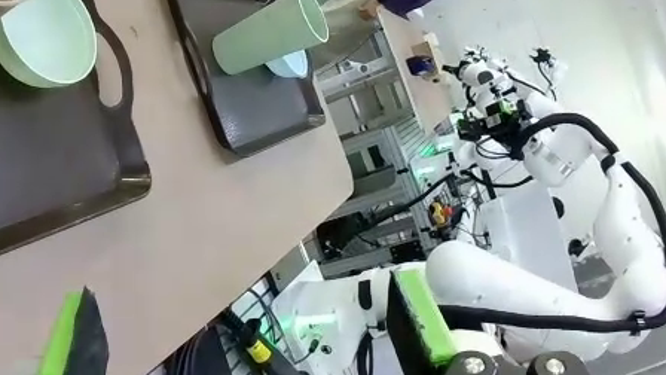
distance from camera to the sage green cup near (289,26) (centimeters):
73.6
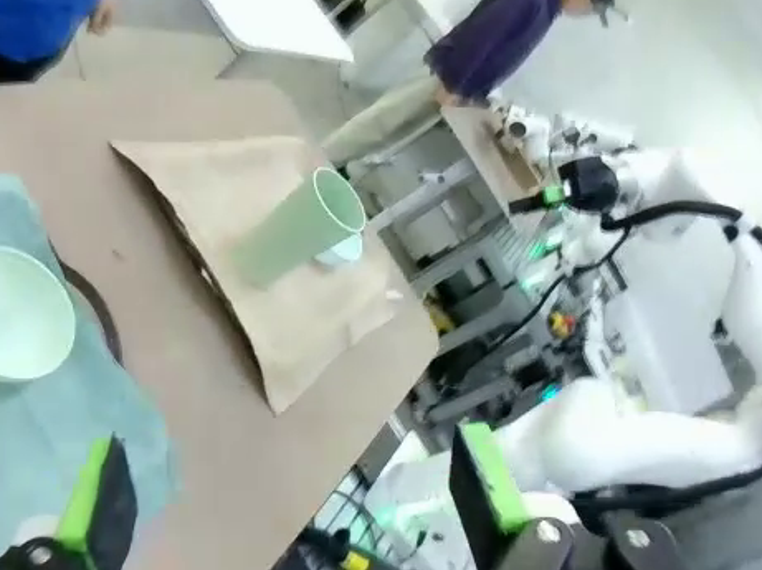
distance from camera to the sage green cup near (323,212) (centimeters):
66.2
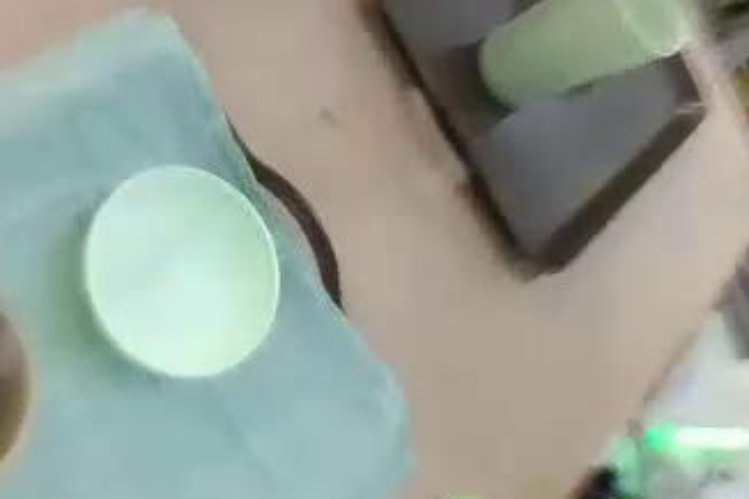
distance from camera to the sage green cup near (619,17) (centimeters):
53.5
